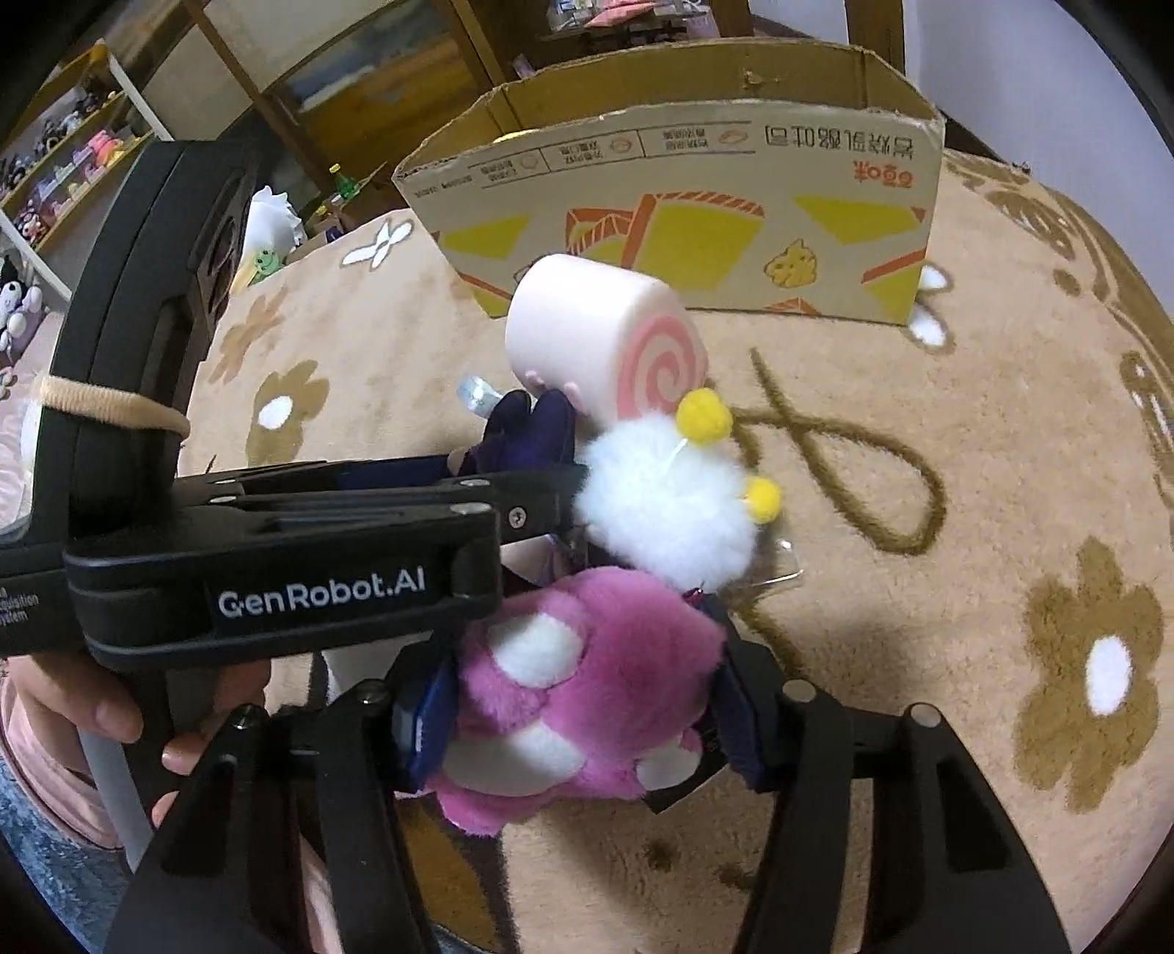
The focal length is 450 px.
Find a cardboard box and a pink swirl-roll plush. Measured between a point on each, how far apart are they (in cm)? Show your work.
Cardboard box: pixel (752, 173), depth ≈ 13.0 cm
Pink swirl-roll plush: pixel (605, 336), depth ≈ 13.1 cm
Offset across the image ≈ 9.0 cm
Depth offset = 13.1 − 13.0 = 0.1 cm
Total distance = √(offset across the image² + depth offset²) = √(9.0² + 0.1²) = 9.0 cm
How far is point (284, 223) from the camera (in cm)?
78.0
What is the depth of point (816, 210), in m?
0.135
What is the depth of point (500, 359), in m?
0.239
